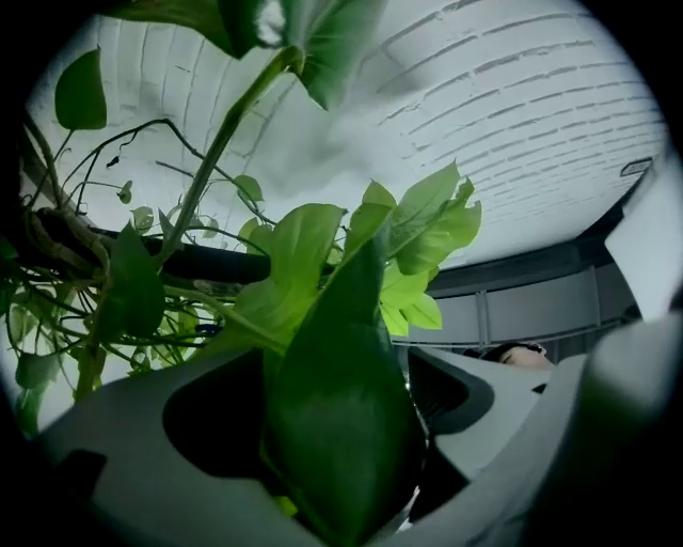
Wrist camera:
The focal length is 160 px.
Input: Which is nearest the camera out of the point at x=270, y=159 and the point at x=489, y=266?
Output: Pretty sure it's the point at x=270, y=159.
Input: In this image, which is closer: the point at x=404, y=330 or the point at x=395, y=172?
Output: The point at x=395, y=172 is closer to the camera.
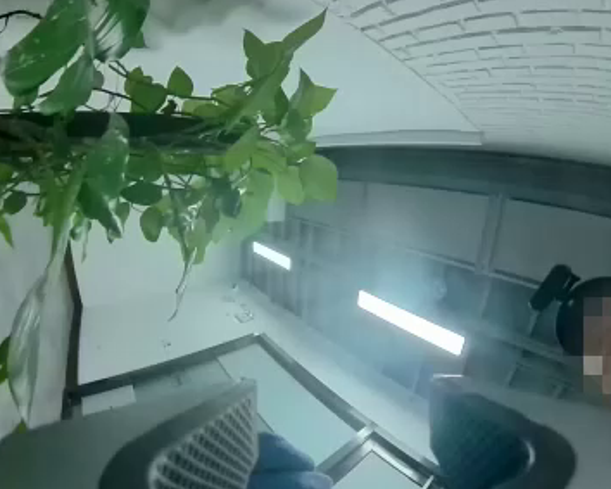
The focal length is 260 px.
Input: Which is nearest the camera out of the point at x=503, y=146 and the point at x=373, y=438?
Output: Pretty sure it's the point at x=503, y=146.
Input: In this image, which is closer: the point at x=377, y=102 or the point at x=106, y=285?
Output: The point at x=377, y=102 is closer to the camera.
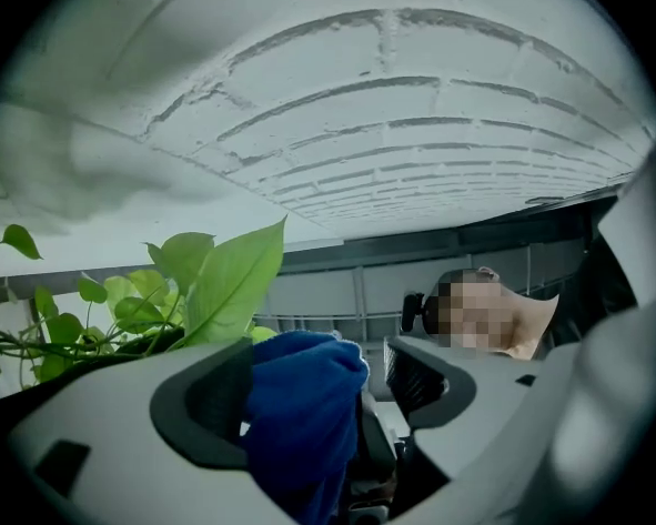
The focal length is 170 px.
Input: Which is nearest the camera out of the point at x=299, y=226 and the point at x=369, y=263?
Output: Pretty sure it's the point at x=299, y=226.
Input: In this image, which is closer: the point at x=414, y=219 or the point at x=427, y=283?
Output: The point at x=414, y=219 is closer to the camera.
